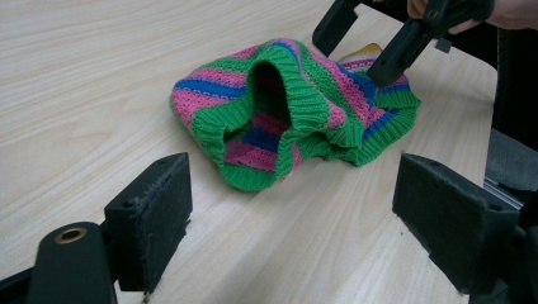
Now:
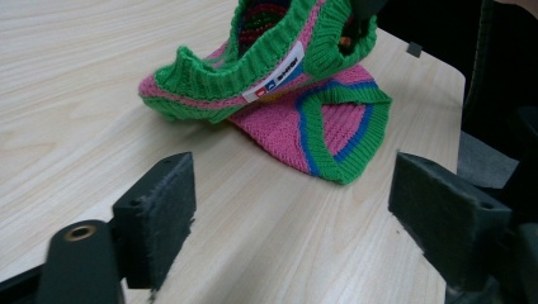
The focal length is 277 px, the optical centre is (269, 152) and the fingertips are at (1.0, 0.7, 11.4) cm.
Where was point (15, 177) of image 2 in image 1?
[81, 161]
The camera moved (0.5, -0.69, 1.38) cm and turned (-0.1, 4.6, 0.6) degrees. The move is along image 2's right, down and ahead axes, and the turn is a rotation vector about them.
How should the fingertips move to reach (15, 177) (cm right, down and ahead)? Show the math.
Match in image 1: (81, 161)
Lens distortion: small
With the camera's turn undone = (81, 161) rotated by (0.1, -4.6, -0.6) degrees = (47, 163)
Parallax in x = 47 - 15 = 32 px
Pixels from centre = 47 - 269 = -222 px
Depth = (focal length * move right - pixels from centre * move ahead) / parallax = (277 * 0.5 - (-222) * 1.38) / 32 = (138.5 - (-306.36)) / 32 = 444.86 / 32 = 13.9 cm
Right of the camera ~ -12.9 cm
Down from the camera ~ 1.3 cm
Offset = (right, down, depth) - fingertips = (-12.9, 1.3, 13.9) - (1.0, 0.7, 11.4) = (-13.9, 0.6, 2.5) cm
If I closed now, would that point be between the fingertips? no
